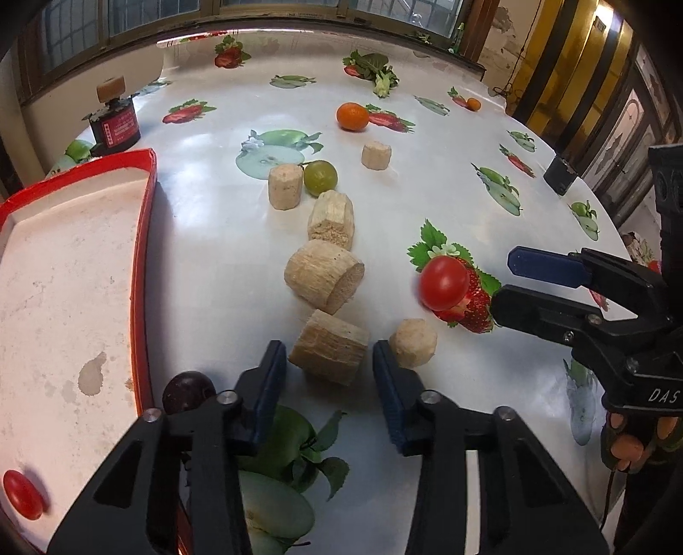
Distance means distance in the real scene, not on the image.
As the crow flies, the spot at (x=155, y=468) to the spot at (x=274, y=334) is 9.4 centimetres.
From where the picture was taken, the spot at (x=274, y=334) is about 13.4 centimetres away.
Measured from the camera, the spot at (x=217, y=103) is 27.8 centimetres away.
Of the spot at (x=155, y=468) and the spot at (x=374, y=493), the camera is farther from the spot at (x=374, y=493).
Measured from the camera, the spot at (x=519, y=404) is 12.7 centimetres away.
Along the camera's viewing axis, the spot at (x=427, y=329) is 12.8 centimetres out.
A straight line from the spot at (x=524, y=251) to the spot at (x=427, y=329) would be 8.2 centimetres long.
The camera is separated from the spot at (x=524, y=251) by 12.8 centimetres.
